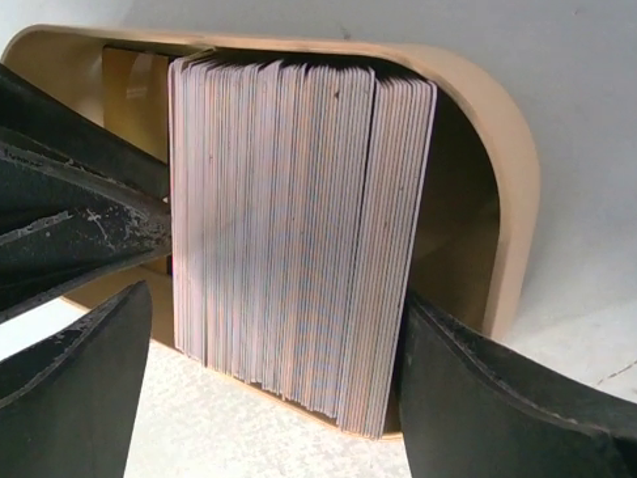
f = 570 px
The image puts the point at (x=323, y=331) at a depth of 5.4 inches.
From the lens, the point at (x=147, y=155) is about 7.8 inches away.
Measured point to point, the point at (x=182, y=303) and the point at (x=198, y=469) are 5.6 inches apart.
Between the point at (x=182, y=303) and the point at (x=198, y=469), the object deeper in the scene is the point at (x=198, y=469).
The distance between the lens and the point at (x=55, y=461) is 3.2 inches.
Seen from the camera, the point at (x=633, y=186) lies at a depth of 5.6 inches.
